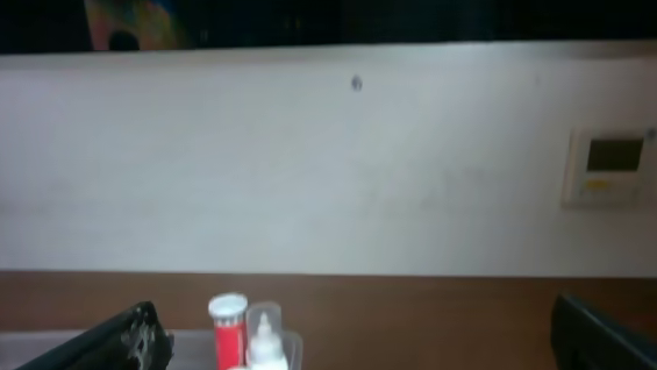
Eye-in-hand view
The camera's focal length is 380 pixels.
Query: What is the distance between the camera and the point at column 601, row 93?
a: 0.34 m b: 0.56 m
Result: b
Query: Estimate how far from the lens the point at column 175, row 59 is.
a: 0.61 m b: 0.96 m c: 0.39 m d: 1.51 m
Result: a
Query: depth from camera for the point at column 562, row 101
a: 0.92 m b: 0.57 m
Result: b
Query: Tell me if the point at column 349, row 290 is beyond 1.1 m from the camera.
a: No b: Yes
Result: a
